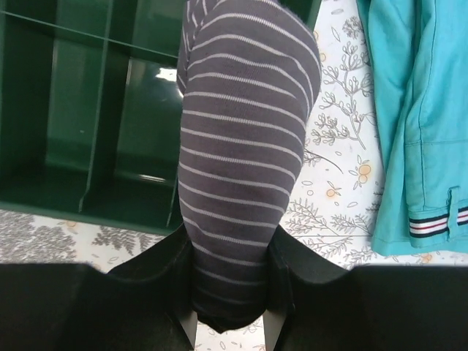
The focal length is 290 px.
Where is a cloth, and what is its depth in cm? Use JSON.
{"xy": [249, 66], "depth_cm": 8.9}
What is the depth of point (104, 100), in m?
0.199
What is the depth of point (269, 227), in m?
0.101
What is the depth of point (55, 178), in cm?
23.0
